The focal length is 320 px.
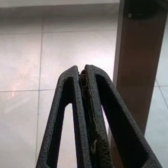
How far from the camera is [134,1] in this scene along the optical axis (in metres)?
0.573

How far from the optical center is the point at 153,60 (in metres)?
0.666

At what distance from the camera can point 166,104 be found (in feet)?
2.472

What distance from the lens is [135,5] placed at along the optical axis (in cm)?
58.0

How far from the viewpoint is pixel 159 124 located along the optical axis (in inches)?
31.22

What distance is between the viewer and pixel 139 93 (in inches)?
28.41

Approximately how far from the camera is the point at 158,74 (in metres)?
0.699
